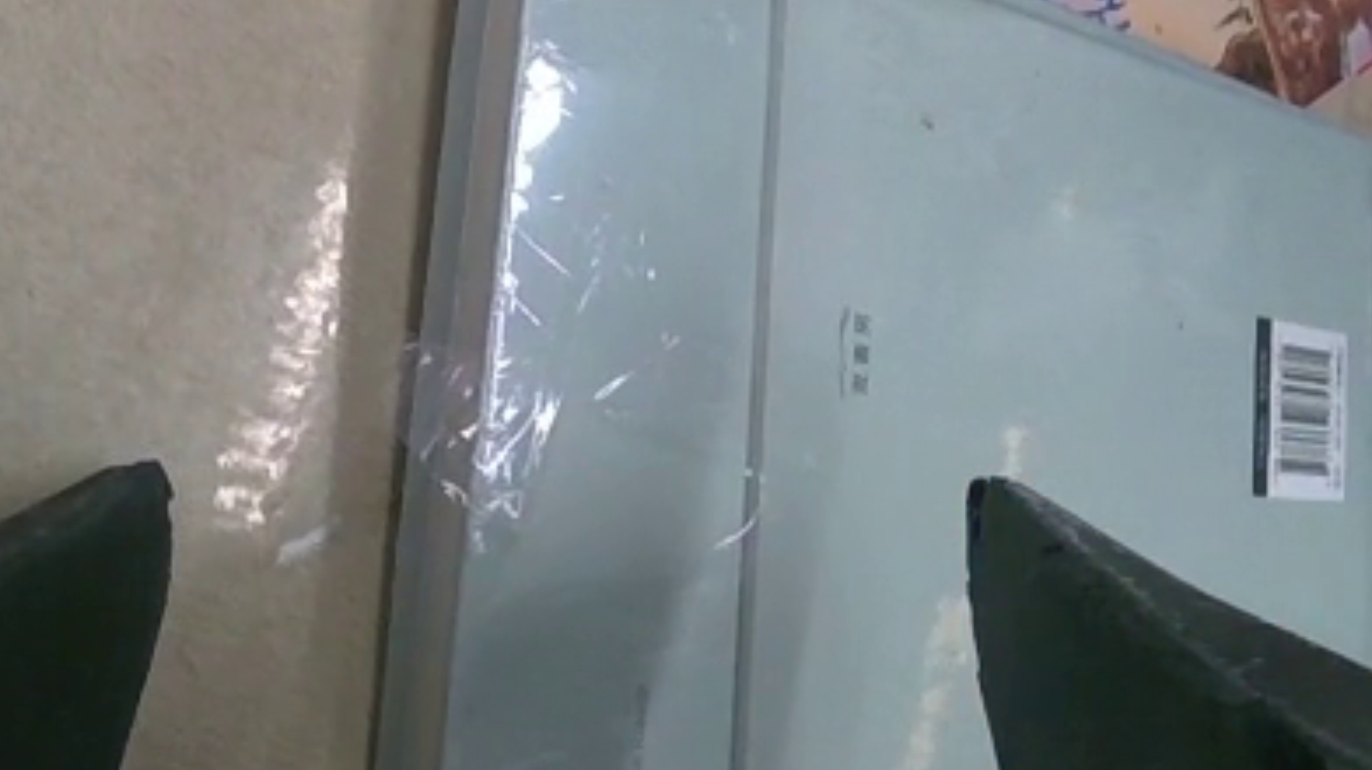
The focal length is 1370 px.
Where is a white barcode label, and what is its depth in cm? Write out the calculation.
Pixel: (1296, 358)
Edge pixels: (1300, 327), (1300, 498)
Apparent size = 498 - 327 = 171 px
Physical size ≈ 3.2 cm
Depth = focal length · physical size / apparent size = 1370 · 3.2 / 171 = 25.6 cm
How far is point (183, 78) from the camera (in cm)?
16.1
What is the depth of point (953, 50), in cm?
21.1
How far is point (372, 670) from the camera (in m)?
0.168
